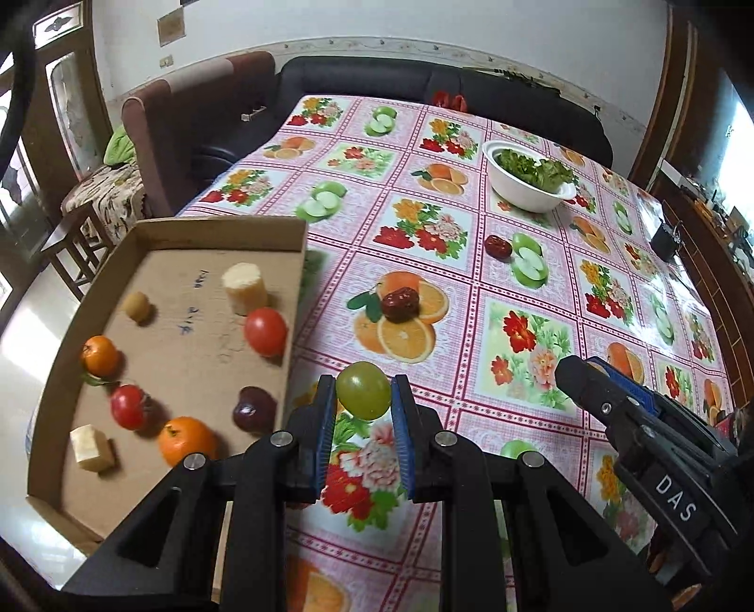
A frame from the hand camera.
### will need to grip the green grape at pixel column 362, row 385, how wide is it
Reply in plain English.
2.2 centimeters, roughly.

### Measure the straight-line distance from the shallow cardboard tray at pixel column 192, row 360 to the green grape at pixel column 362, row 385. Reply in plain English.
14.9 centimeters or so.

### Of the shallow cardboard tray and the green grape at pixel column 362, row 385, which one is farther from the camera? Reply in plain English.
The shallow cardboard tray is the more distant one.

